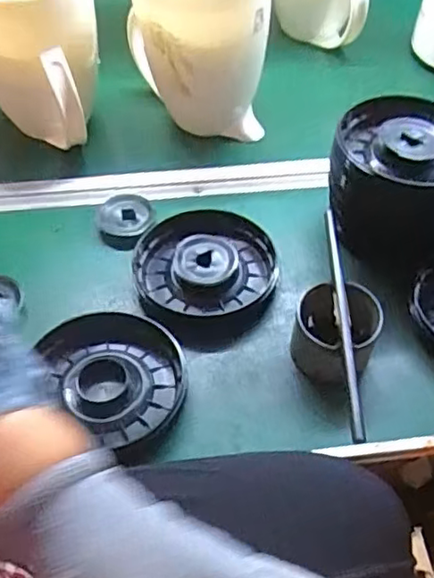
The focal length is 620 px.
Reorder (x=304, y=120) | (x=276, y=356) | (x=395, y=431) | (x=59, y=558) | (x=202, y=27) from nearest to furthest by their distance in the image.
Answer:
(x=59, y=558) → (x=395, y=431) → (x=276, y=356) → (x=202, y=27) → (x=304, y=120)

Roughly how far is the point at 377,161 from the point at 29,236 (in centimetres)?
36.0

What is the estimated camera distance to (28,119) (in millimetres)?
710

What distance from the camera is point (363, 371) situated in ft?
1.807

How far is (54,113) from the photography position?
69.6 centimetres

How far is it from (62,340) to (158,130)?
1.143ft

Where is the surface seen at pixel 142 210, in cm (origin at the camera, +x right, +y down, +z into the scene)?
(-7.7, -8.1, 66.6)

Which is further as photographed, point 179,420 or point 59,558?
point 179,420

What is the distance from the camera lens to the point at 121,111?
79.0 centimetres

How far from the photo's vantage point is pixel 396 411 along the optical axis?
0.524 meters

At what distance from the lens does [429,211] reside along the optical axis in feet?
1.931

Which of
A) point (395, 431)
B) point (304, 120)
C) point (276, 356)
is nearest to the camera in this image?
point (395, 431)

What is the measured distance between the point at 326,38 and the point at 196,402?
55.3cm

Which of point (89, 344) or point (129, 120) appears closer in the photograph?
point (89, 344)

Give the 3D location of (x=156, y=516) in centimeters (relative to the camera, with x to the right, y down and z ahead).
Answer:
(-2.4, 9.4, 24.8)

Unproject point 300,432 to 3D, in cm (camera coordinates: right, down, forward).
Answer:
(7.3, 12.5, 52.2)

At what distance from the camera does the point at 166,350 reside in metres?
0.558

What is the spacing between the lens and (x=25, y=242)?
654 millimetres

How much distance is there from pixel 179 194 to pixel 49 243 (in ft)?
0.488

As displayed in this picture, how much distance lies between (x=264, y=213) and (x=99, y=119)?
0.850ft

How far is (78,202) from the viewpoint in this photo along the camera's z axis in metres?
0.686

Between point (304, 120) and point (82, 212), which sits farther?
point (304, 120)

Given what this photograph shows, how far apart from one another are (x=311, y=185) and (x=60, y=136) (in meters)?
0.289
